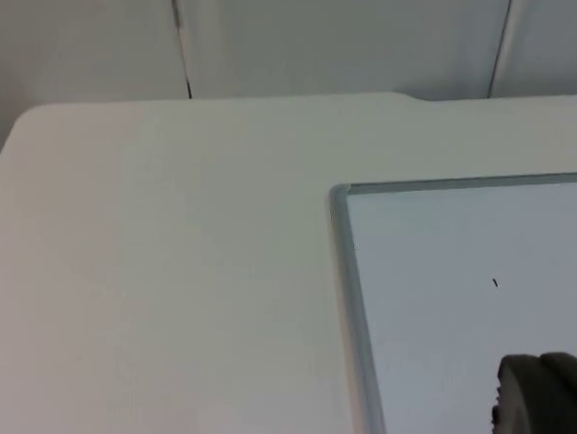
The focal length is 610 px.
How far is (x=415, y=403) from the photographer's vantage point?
45.3 cm

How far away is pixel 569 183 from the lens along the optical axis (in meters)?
0.647

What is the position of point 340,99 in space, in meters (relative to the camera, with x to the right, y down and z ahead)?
(0.067, -0.151, 0.788)

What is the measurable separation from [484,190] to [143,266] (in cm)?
35.7

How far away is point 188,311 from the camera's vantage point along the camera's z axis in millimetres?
523

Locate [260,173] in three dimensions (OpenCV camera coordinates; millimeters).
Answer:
(-31, -48, 670)

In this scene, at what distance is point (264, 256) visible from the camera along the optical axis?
1.874ft

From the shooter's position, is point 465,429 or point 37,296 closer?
point 465,429

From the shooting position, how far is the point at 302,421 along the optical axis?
444mm

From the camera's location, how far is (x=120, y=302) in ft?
1.741

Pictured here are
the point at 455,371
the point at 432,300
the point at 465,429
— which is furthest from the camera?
the point at 432,300

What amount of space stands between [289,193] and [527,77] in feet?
1.327

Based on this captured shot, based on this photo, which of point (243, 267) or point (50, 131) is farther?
point (50, 131)

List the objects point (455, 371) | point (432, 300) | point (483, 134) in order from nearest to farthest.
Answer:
point (455, 371), point (432, 300), point (483, 134)

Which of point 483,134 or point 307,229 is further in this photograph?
point 483,134

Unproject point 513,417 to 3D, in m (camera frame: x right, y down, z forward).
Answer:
(0.040, 0.036, 0.107)

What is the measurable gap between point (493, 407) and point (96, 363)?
306 millimetres

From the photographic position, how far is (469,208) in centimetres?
62.0

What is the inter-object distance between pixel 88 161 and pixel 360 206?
1.001 feet

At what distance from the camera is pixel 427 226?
60.1cm

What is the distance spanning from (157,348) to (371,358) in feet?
0.567

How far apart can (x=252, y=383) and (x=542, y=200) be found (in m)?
0.361

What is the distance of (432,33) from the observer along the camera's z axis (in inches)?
30.22
